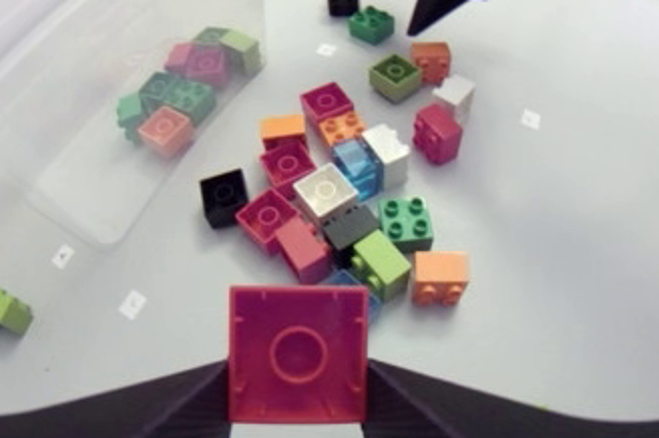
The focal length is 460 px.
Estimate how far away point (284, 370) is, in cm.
10.2
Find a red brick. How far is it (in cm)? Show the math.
Position in the image: (298, 348)
Edges: (228, 354), (366, 354)
Size in pixels = 366 - 228 = 138 px
Actual size: about 3.2 cm
Distance from the camera = focal length * actual size / size in pixels = 460 * 3.2 / 138 = 10.7 cm
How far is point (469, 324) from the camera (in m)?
0.265
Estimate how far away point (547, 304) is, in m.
0.263
